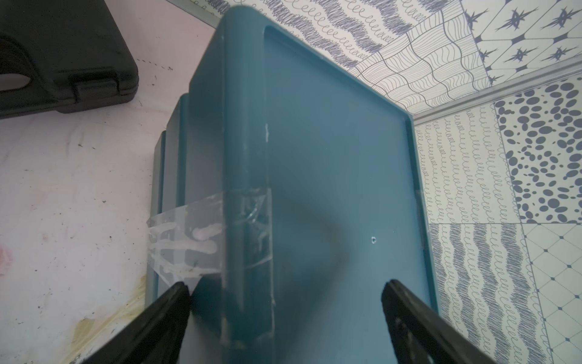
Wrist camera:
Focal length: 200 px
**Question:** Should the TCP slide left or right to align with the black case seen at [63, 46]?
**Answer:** left

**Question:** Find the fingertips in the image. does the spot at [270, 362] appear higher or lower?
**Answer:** lower

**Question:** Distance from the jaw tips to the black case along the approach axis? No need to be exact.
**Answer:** approximately 13 centimeters

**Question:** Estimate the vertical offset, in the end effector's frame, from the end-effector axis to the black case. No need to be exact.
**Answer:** 10 centimeters up

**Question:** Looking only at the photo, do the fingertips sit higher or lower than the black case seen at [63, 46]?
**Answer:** lower

